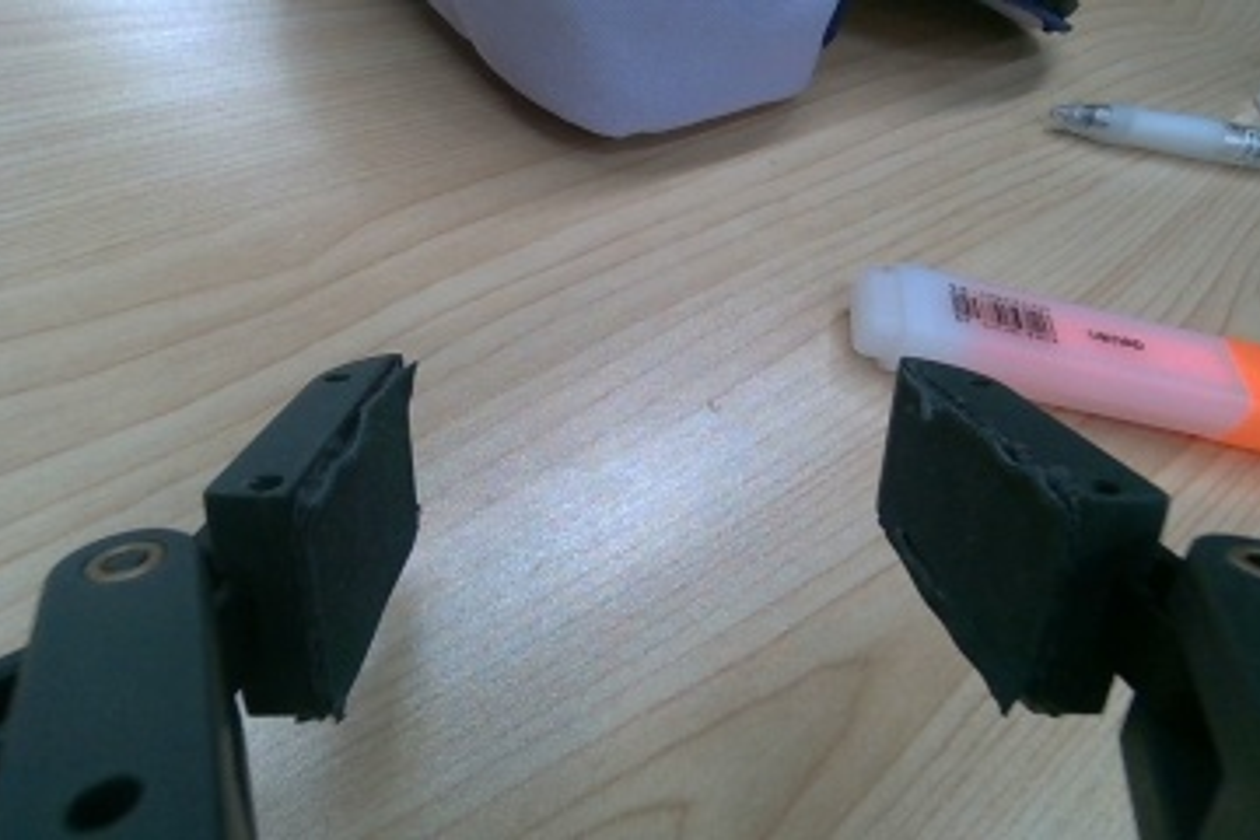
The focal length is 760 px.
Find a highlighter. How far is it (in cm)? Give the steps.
Location: (1121, 365)
Edge pixels: (1090, 411), (1111, 315)
Apparent size = sqrt((1111 - 1090)^2 + (411 - 315)^2) = 98 px
Actual size: about 2.2 cm
Depth = focal length * actual size / apparent size = 760 * 2.2 / 98 = 17.1 cm
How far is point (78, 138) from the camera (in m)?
0.163
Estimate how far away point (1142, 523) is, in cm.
6.8
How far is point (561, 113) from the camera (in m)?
0.177
